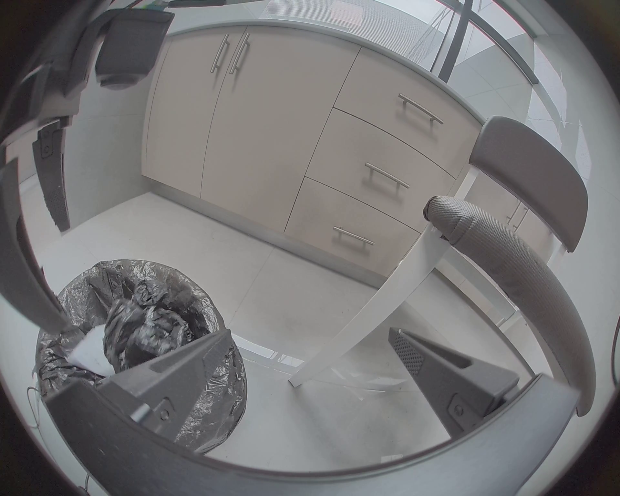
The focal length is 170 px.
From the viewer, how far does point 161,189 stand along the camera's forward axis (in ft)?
2.124

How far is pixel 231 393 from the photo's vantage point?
10.8 centimetres

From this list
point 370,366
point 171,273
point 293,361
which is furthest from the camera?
point 370,366

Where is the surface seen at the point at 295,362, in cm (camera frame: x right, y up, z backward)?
(-3.7, -28.6, -36.7)

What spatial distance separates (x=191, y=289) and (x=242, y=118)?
1.741ft

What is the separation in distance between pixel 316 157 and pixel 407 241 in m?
0.420

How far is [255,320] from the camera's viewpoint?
423mm

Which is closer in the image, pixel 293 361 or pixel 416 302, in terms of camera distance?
pixel 416 302

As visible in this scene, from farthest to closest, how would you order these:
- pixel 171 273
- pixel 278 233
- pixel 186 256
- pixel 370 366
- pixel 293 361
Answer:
pixel 278 233
pixel 186 256
pixel 370 366
pixel 293 361
pixel 171 273

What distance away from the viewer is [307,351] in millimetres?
403

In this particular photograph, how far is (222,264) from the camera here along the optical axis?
0.527 meters

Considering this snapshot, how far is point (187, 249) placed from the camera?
50.4 centimetres

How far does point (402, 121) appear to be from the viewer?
0.369 m

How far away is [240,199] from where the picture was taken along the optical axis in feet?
1.870

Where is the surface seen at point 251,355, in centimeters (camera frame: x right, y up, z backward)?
(-13.9, -25.5, -34.1)

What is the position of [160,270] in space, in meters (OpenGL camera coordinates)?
(-0.177, -0.027, -0.156)

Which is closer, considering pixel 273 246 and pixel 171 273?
pixel 171 273

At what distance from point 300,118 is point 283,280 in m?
0.521

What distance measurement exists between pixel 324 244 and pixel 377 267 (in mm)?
226

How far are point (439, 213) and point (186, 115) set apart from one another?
0.776 m

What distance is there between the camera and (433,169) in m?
0.418

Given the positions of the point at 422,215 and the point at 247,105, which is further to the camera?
the point at 422,215

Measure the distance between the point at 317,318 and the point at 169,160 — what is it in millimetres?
838
